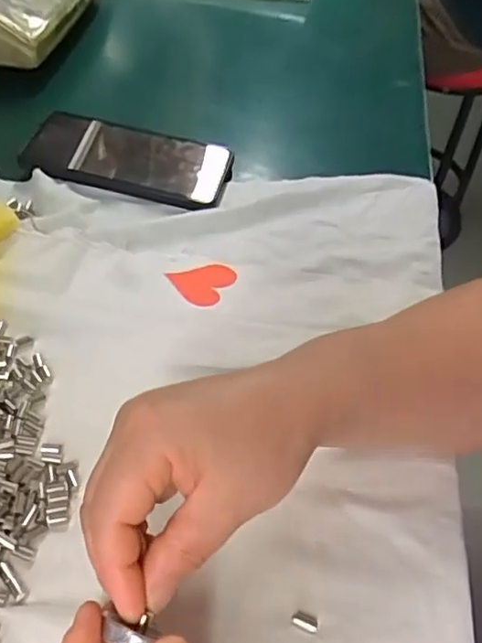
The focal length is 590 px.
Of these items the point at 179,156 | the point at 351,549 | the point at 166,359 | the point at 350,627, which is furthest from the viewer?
the point at 179,156

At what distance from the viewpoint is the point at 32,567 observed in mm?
263

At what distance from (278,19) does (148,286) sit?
19.79 inches

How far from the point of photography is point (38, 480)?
29.3cm

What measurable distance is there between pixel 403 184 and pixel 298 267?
141 millimetres

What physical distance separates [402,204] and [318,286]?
125mm

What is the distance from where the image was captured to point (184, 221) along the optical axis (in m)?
0.452

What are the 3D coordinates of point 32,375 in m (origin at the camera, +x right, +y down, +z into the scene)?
(-0.126, 0.034, 0.344)

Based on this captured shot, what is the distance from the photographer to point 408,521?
302mm

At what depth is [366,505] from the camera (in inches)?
12.08

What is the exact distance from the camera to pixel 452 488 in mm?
317

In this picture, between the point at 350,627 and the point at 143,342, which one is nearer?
the point at 350,627

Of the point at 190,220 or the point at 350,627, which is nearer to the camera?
the point at 350,627

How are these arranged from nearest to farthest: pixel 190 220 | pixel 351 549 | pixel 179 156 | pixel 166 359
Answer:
pixel 351 549, pixel 166 359, pixel 190 220, pixel 179 156

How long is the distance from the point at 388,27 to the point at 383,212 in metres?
0.673

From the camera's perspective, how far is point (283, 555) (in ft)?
0.934

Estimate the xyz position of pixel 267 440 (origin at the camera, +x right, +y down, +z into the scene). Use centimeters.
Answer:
(0.9, 4.7, 22.5)

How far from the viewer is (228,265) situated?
0.429 m

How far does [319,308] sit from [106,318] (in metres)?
0.141

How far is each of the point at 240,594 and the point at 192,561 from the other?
72mm

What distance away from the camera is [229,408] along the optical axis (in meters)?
0.224

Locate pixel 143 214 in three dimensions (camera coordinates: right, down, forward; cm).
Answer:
(-7.7, -7.7, 46.2)
